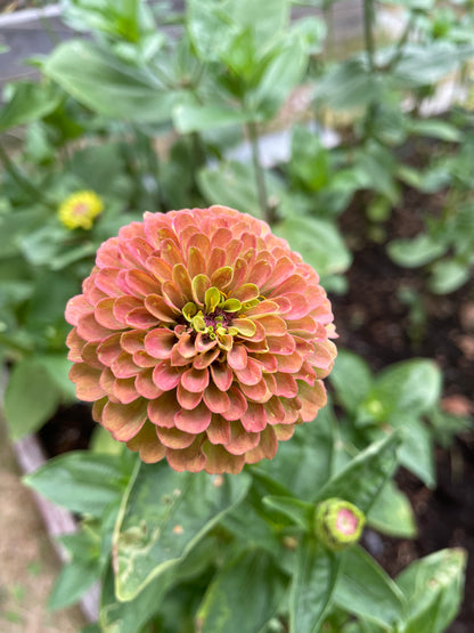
What is the distance between the green flower bud seen at column 338, row 524 and the zinnia flower seen at column 201, row 339, measured point to point?

Close to 9.1 cm.

Set the gripper width for the zinnia flower seen at column 201, row 339: how wide is it?

I'd say 7.7 cm.

Check whether the width of the green flower bud seen at column 338, row 524 is under 3.7 cm.

Yes.

How much jaw opening does the green stem seen at column 259, row 171 require?

I'd estimate 0.6 cm.

